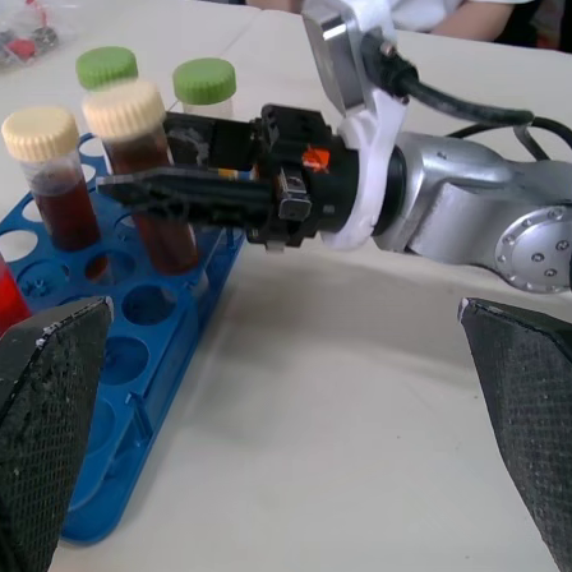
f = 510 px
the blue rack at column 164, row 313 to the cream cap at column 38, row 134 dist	10.5cm
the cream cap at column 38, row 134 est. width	3.3cm
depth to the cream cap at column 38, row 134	23.5cm
